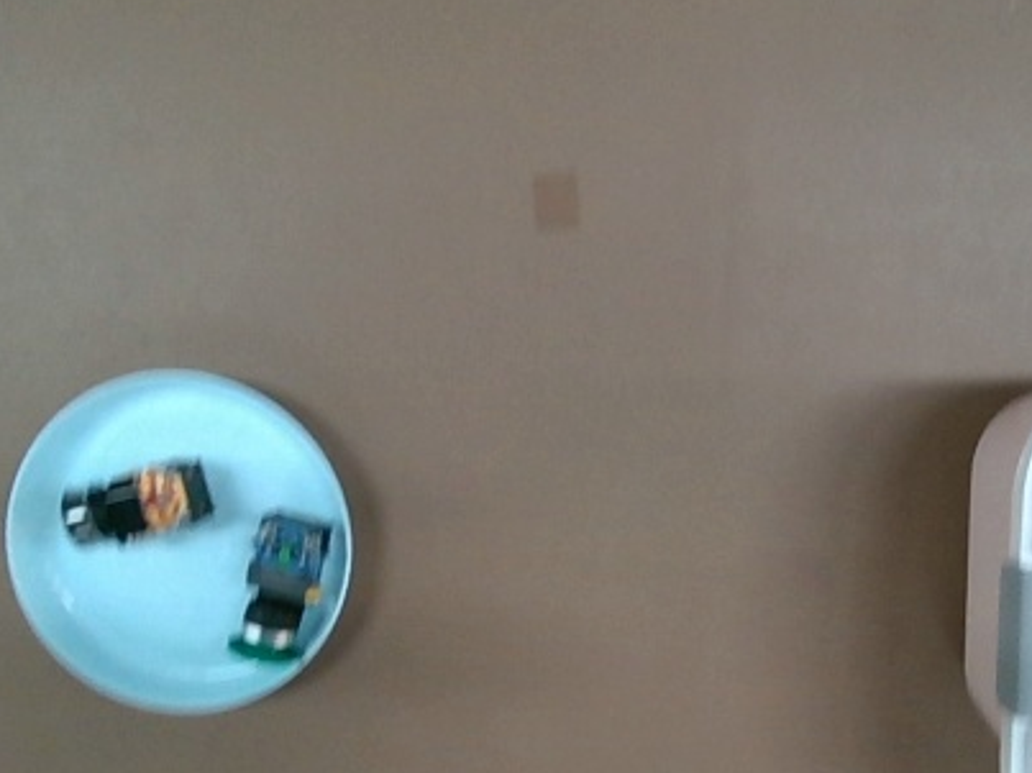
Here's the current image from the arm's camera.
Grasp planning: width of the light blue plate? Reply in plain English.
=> The width of the light blue plate is 18.6 centimetres.
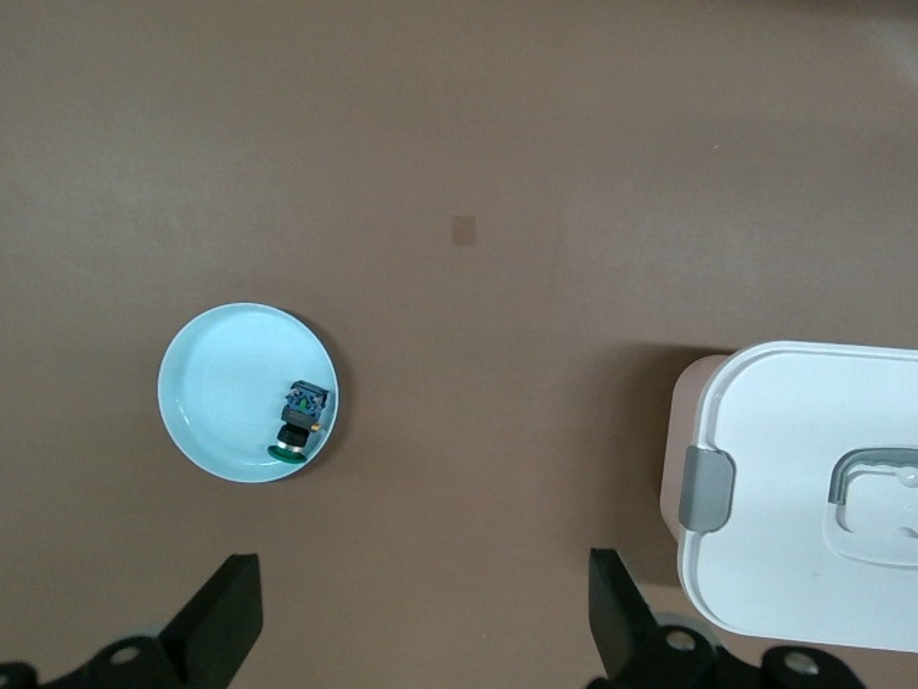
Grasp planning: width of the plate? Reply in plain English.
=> The width of the plate is 18.4 centimetres.
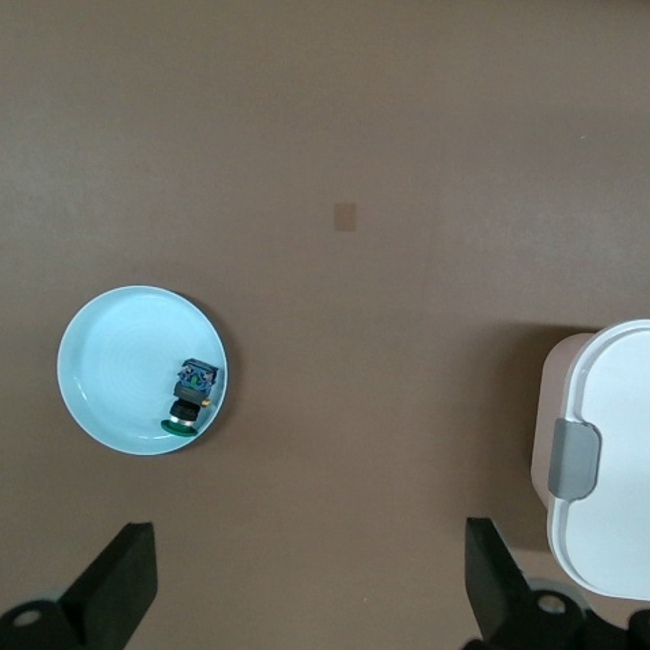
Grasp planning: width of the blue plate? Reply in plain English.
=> The width of the blue plate is 18.4 centimetres.
